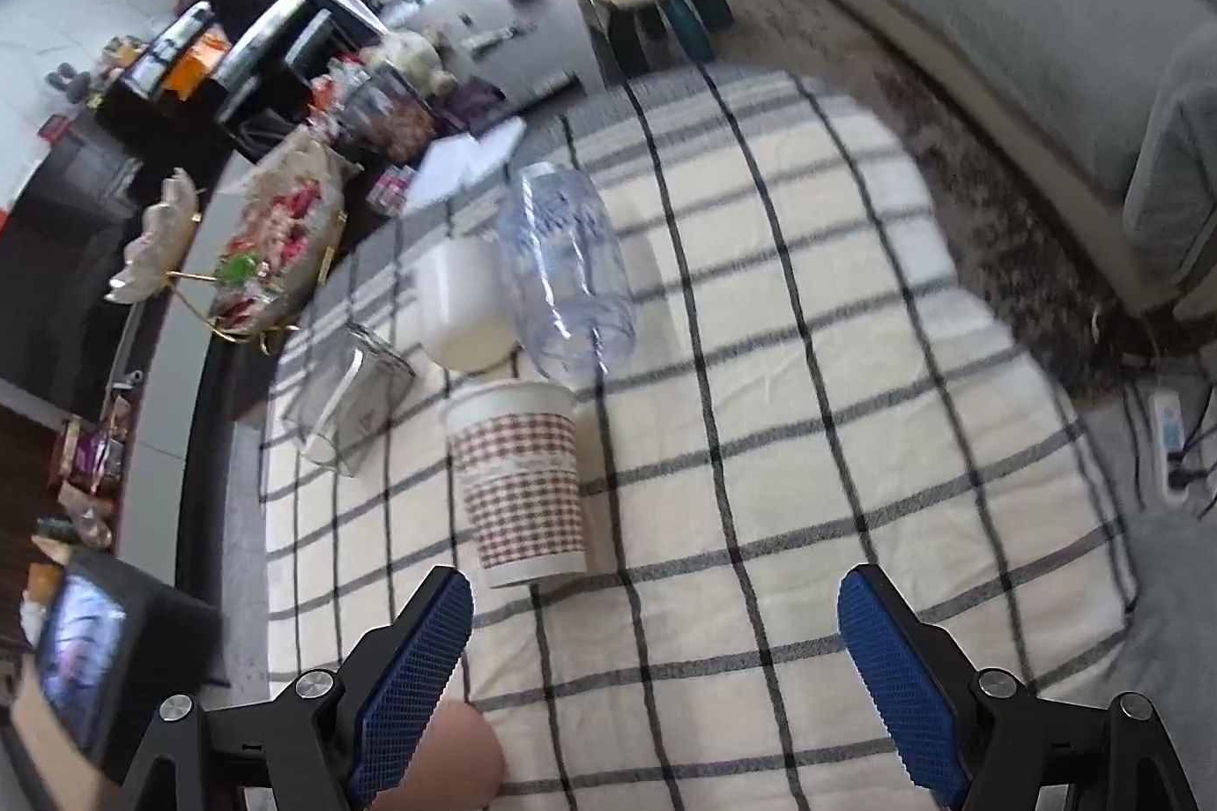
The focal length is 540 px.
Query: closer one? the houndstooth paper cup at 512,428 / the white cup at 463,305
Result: The houndstooth paper cup
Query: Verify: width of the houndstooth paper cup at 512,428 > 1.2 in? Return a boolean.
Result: True
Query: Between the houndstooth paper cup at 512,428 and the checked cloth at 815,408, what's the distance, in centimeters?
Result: 14.6 cm
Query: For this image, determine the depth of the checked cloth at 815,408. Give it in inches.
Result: 10.2 in
